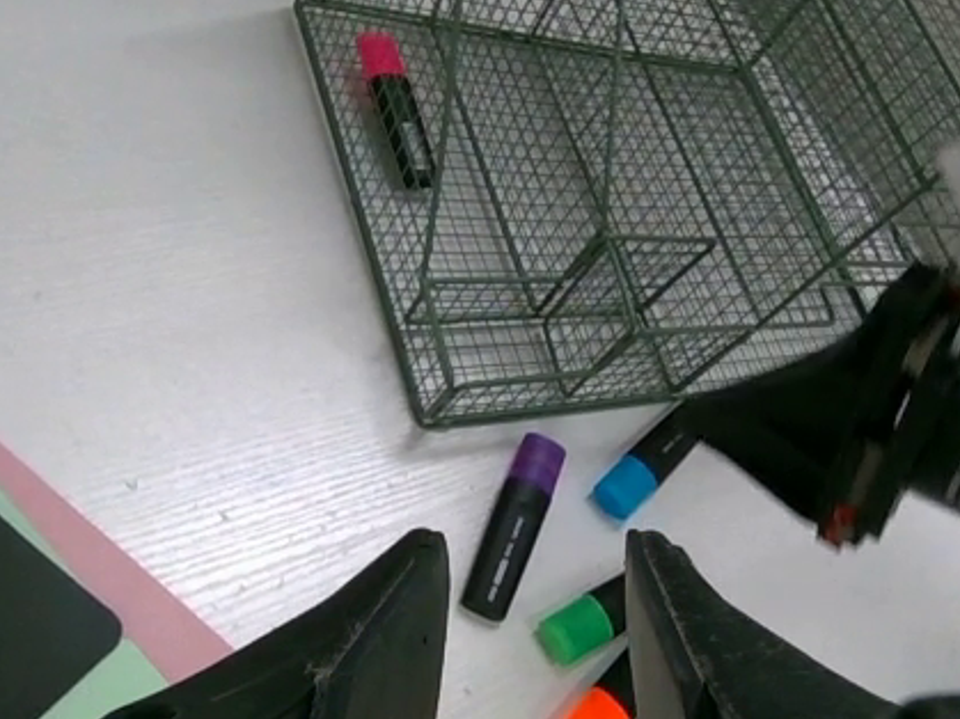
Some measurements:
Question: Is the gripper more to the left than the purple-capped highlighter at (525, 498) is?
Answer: No

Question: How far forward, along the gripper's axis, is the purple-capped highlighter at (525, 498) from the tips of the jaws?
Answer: 191 mm

